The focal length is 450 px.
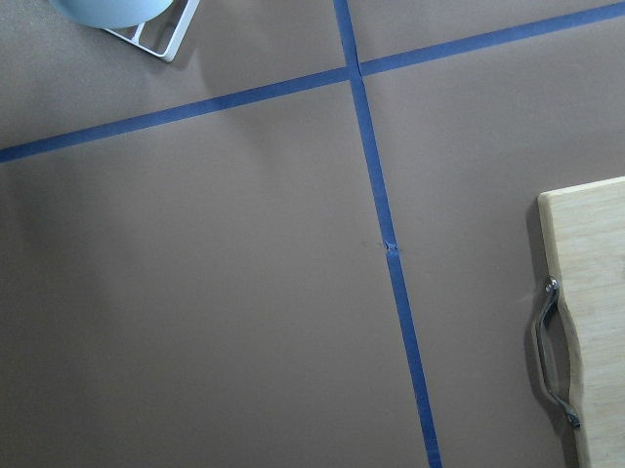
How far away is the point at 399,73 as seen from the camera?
0.333 m

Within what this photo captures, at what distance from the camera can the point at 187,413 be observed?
365mm

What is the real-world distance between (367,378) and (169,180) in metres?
0.217

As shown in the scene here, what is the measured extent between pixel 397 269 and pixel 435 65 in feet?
0.501

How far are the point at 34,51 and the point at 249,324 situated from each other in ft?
0.877

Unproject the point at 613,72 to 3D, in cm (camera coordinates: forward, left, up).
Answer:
(32.5, -21.6, 11.8)

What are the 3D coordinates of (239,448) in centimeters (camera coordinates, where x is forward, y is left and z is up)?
(36.5, 5.9, -17.0)

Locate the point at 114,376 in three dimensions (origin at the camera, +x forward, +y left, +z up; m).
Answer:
(0.366, 0.160, -0.113)

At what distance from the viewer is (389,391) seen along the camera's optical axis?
0.355 m

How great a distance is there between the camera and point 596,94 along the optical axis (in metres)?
0.327

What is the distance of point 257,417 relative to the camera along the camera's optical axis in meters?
0.362

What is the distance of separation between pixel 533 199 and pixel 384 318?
14.2cm

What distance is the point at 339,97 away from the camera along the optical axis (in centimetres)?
33.7

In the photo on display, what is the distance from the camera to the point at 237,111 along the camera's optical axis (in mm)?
342

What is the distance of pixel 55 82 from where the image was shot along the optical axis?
34.7 cm

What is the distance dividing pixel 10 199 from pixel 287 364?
0.835ft

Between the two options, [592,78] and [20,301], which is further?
[20,301]

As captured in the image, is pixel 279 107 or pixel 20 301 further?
pixel 20 301

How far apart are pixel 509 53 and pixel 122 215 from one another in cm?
31.4

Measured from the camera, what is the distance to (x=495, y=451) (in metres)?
0.354
